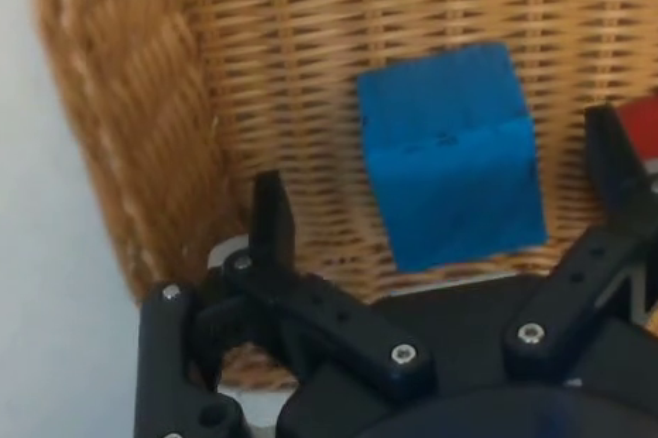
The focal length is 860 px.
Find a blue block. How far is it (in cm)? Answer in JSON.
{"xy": [448, 129], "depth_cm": 25.1}
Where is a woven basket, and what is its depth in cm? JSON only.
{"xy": [209, 41], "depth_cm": 28.8}
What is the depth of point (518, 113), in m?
0.25
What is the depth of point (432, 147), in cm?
25.0
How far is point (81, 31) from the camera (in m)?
0.23
